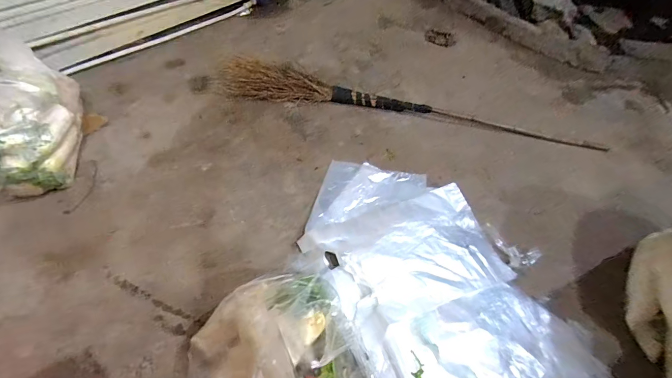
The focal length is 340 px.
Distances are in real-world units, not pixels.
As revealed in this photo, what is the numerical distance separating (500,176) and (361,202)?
2.196ft

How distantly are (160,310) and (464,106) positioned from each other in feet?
4.97

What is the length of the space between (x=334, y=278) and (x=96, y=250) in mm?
669

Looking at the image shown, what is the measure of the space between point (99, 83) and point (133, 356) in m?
1.15

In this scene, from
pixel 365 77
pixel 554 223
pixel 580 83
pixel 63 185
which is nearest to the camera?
pixel 63 185

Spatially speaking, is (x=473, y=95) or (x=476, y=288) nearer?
(x=476, y=288)

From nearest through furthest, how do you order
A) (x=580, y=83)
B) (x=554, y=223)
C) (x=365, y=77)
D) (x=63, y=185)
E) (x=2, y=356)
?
(x=2, y=356) → (x=63, y=185) → (x=554, y=223) → (x=365, y=77) → (x=580, y=83)

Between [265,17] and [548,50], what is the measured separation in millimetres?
1618

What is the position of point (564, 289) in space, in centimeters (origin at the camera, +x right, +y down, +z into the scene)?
(65.9, 28.9, 98.7)

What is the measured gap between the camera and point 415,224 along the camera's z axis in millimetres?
985

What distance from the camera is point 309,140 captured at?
128.6 centimetres

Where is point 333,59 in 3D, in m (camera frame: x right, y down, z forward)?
(-0.011, -0.629, 1.662)

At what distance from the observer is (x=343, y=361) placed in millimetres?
805

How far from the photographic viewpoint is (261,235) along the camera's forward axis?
1.01m

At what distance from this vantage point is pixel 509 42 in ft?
6.92

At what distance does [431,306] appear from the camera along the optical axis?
2.705ft

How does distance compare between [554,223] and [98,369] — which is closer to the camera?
[98,369]

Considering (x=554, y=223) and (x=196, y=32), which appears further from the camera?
(x=196, y=32)

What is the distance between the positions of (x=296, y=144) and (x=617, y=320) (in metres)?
1.08

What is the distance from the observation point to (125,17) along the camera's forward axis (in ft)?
4.75

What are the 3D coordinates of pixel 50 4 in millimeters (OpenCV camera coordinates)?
(-1043, -674, 1254)

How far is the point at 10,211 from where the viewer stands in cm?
98.1

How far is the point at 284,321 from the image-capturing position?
2.270 ft
